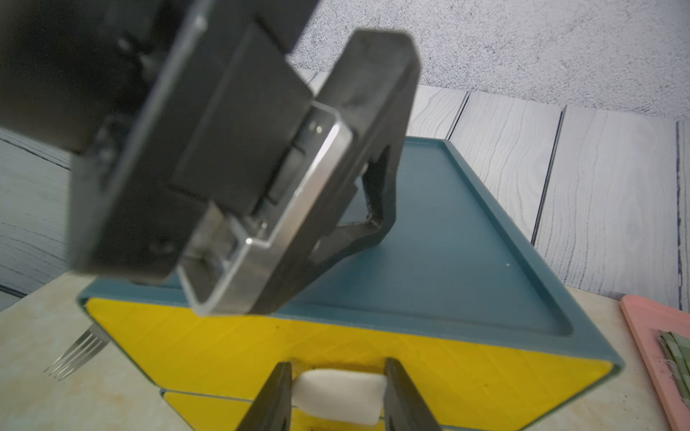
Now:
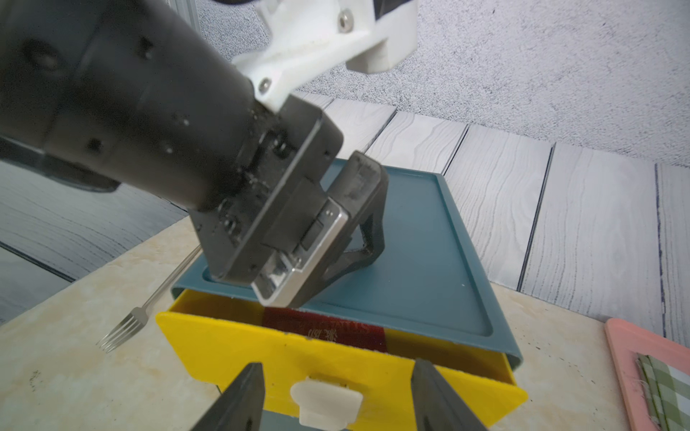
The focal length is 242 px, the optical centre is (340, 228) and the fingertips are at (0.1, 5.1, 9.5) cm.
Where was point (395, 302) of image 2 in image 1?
[420, 296]
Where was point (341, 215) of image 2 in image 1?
[339, 130]
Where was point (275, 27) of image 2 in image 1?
out of view
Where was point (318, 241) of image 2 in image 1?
[297, 183]
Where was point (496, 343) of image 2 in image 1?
[584, 347]
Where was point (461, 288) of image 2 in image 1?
[509, 271]
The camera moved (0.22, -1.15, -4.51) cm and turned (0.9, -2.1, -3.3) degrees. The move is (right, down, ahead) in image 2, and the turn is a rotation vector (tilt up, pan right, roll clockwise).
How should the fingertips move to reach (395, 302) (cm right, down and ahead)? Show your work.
Match in image 1: (420, 296)
Lens distortion: small
Corrected for the turn = (420, 296) rotated by (-0.9, 2.1, 3.3) degrees = (426, 306)
Disparity in x = 426 − 395 = 31 px
Pixels from centre = 426 − 340 = 86 px
Depth = (focal length × move right − pixels from centre × move ahead) / disparity = (242 × 0.22 − 86 × (-4.51)) / 31 = (53.24 − (-387.86)) / 31 = 441.1 / 31 = 14.2 cm
Right of the camera ≈ 3.2 cm
Down from the camera ≈ 4.0 cm
Offset = (right, down, depth) − fingertips = (3.2, 4.0, 14.2) − (0.1, 5.1, 9.5) = (3.1, -1.1, 4.7) cm
Would closing now pinch that exact spot? no
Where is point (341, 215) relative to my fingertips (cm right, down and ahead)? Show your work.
Match in image 1: (339, 130)
Lens distortion: small
Corrected for the turn = (339, 130) rotated by (-0.9, 2.1, 3.3) degrees = (353, 135)
Disparity in y = 135 − 215 = -80 px
Pixels from centre = 135 − 228 = -93 px
Depth = (focal length × move down − pixels from centre × move ahead) / disparity = (242 × (-1.15) − (-93) × (-4.51)) / (-80) = (-278.3 − 419.43) / (-80) = -697.73 / (-80) = 8.7 cm
Right of the camera = (x − centre x) × depth / focal length = (341 − 340) × 8.7 / 242 = 0.0 cm
Down from the camera = (y − centre y) × depth / focal length = (215 − 228) × 8.7 / 242 = -0.5 cm
Offset = (right, down, depth) − fingertips = (0.0, -0.5, 8.7) − (0.1, 5.1, 9.5) = (-0.1, -5.6, -0.8) cm
Would closing now pinch that exact spot? no
